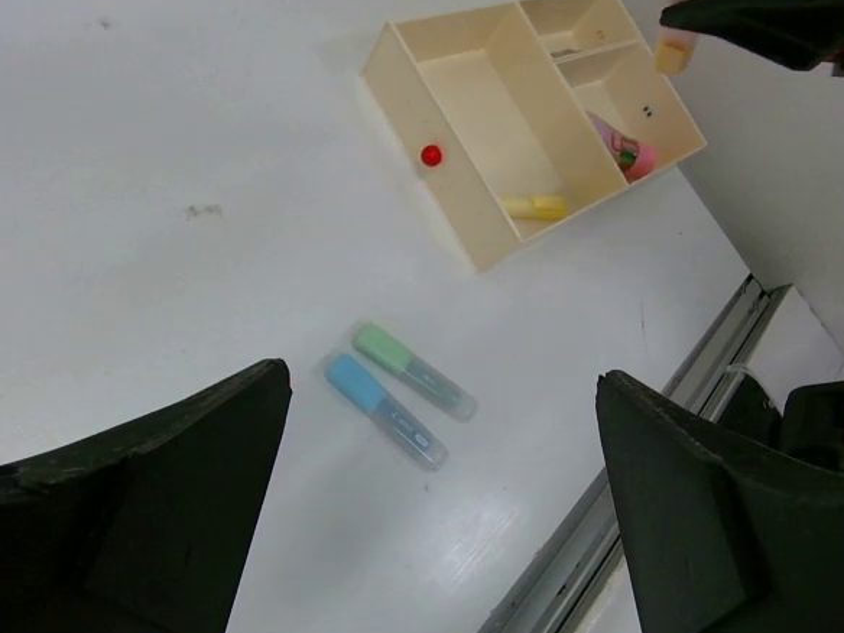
Depth-wise, along the approach, the light blue marker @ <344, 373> lies in front of the fingers by 15.4cm.
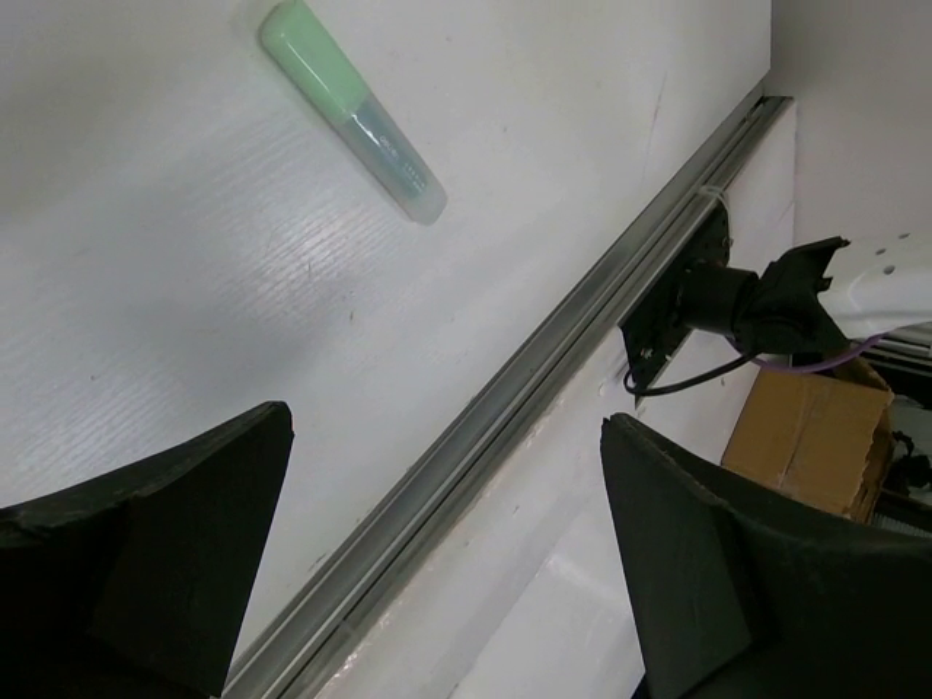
Depth-wise, along the approach, the light green highlighter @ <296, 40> lies in front of the fingers by 15.3cm.
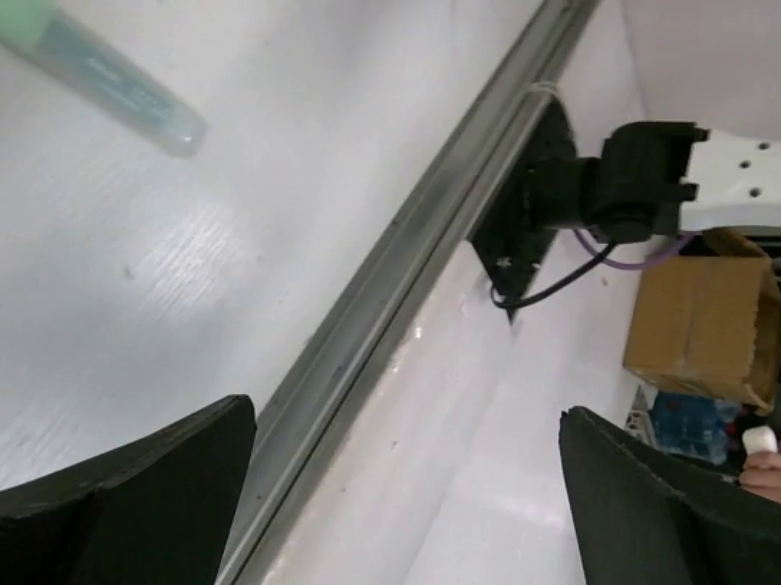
Depth-wise, along the approach, the light green highlighter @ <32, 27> lies in front of the fingers by 14.2cm.
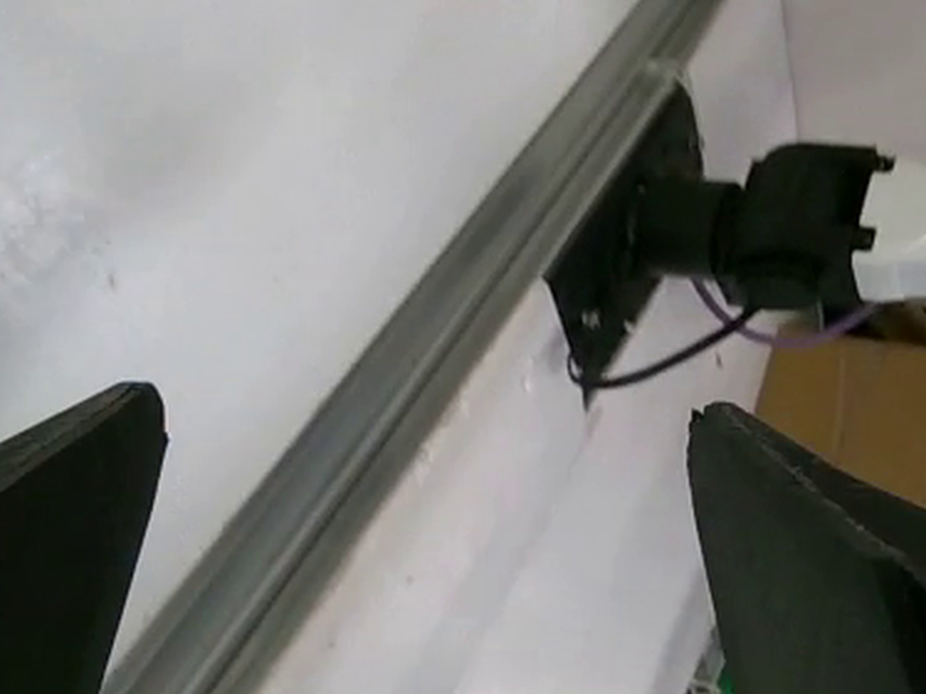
Depth-wise, along the approach, the metal rail @ <181, 687> lies in front of the fingers by 3.6cm.
